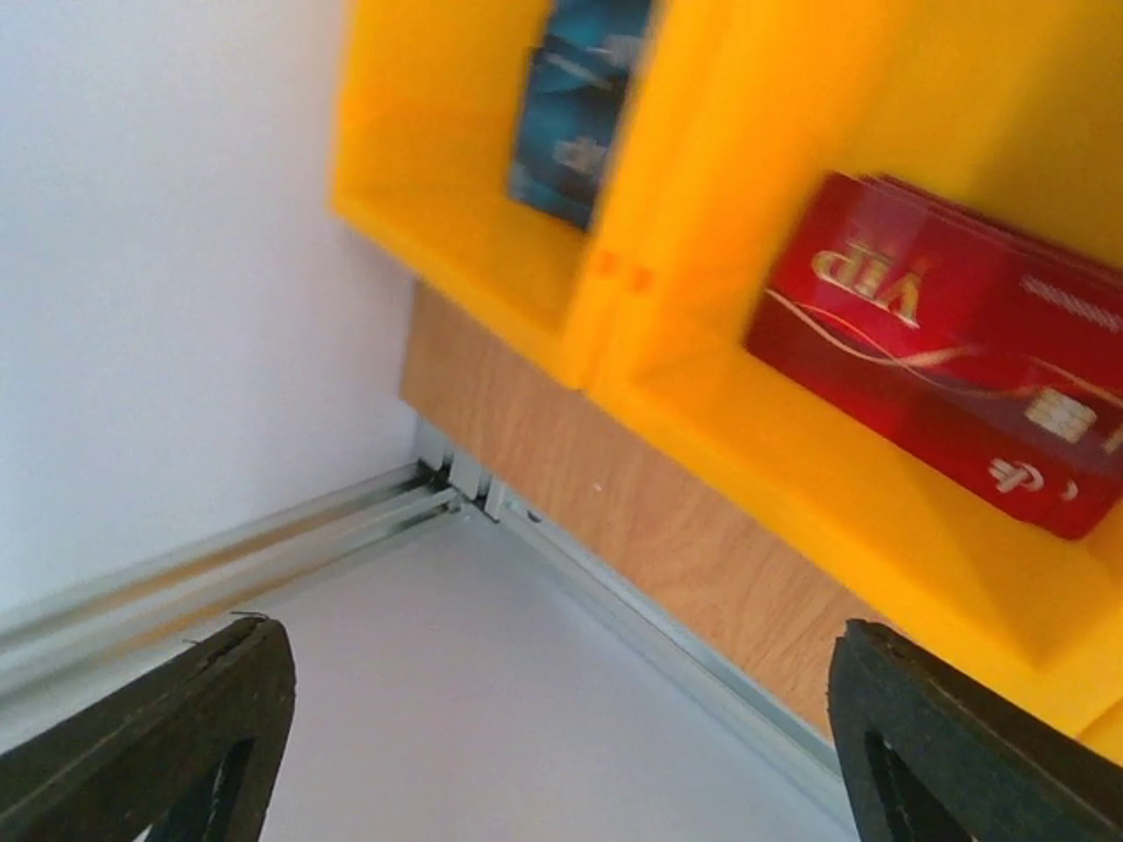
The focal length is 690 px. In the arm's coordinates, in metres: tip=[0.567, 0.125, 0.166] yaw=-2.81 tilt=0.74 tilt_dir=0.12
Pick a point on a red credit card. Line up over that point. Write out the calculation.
Red credit card: at (953, 328)
Where the gripper would land: (800, 491)
Offset right in the picture ≈ 0.014 m
Offset up in the picture ≈ 0.031 m
Picture right, in the arm's axes = (cos(yaw), sin(yaw)) = (cos(-2.81), sin(-2.81)) = (-0.946, -0.326)
Picture up, in the arm's axes = (-sin(yaw), cos(yaw)) = (0.326, -0.946)
Move = offset right · picture right + offset up · picture up = 0.014 · (-0.946, -0.326) + 0.031 · (0.326, -0.946) = (-0.003, -0.034) m
Goal = tip + move = (0.567, 0.125) + (-0.003, -0.034) = (0.564, 0.091) m
Distance to move = √((-0.003)² + (-0.034)²) = 0.034 m
Lined up before the move (within 0.02 m)? 0.034 ≥ 0.02, so no
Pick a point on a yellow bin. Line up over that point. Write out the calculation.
Yellow bin: at (988, 104)
Where the gripper would land: (800, 491)
Offset right in the picture ≈ 0.008 m
Offset up in the picture ≈ 0.084 m
Picture right, in the arm's axes = (cos(yaw), sin(yaw)) = (cos(-2.81), sin(-2.81)) = (-0.946, -0.326)
Picture up, in the arm's axes = (-sin(yaw), cos(yaw)) = (0.326, -0.946)
Move = offset right · picture right + offset up · picture up = 0.008 · (-0.946, -0.326) + 0.084 · (0.326, -0.946) = (0.020, -0.082) m
Goal = tip + move = (0.567, 0.125) + (0.020, -0.082) = (0.587, 0.043) m
Distance to move = √(0.020² + (-0.082)²) = 0.084 m
Lined up before the move (within 0.02 m)? 0.084 ≥ 0.02, so no
